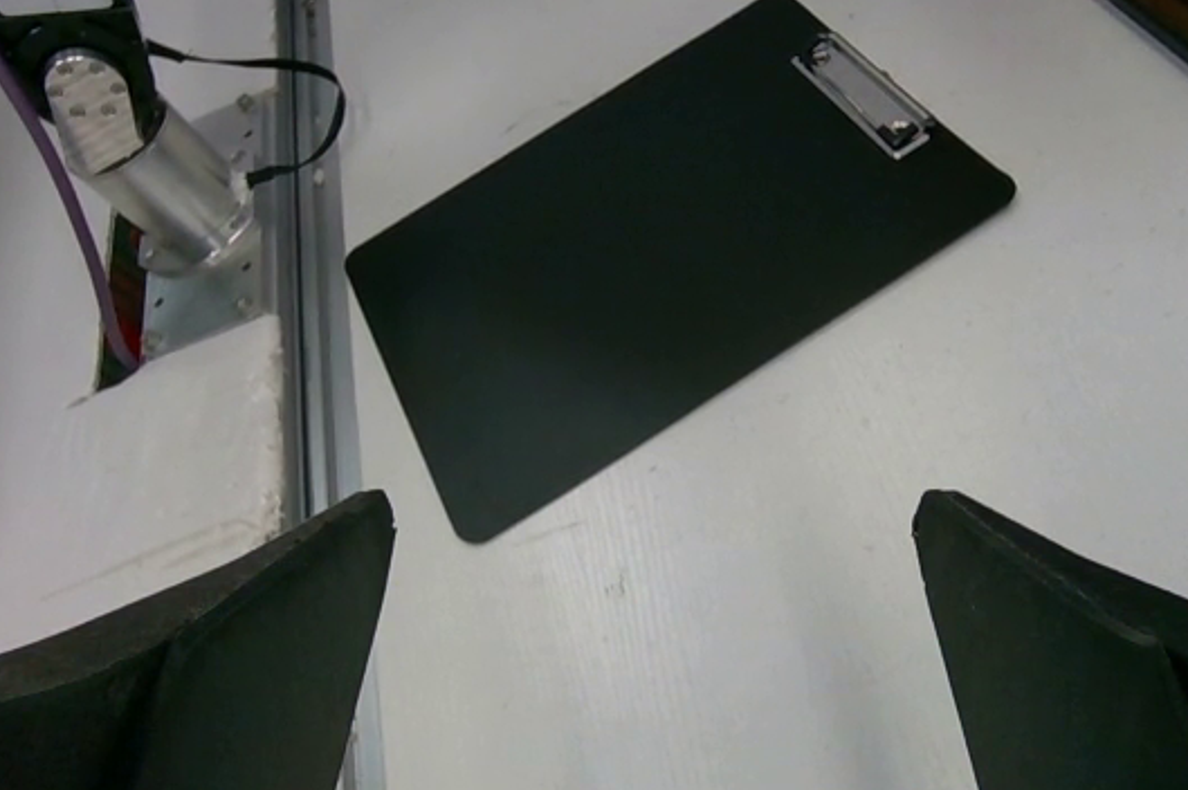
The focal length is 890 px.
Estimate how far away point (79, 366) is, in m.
0.53
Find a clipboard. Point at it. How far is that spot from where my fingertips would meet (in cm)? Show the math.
Where the fingertips would meet: at (650, 515), depth ~ 14.9 cm
Clipboard: at (564, 304), depth ~ 45.5 cm
Forward = object depth - fingertip depth = 45.5 - 14.9 = 30.6 cm
Right of the fingertips ~ -4.8 cm
Down from the fingertips ~ -6.1 cm
Distance = sqrt(forward**2 + right**2 + down**2) = sqrt(30.6**2 + (-4.8)**2 + (-6.1)**2) = 31.6 cm
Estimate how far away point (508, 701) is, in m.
0.36
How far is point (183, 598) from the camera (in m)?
0.10
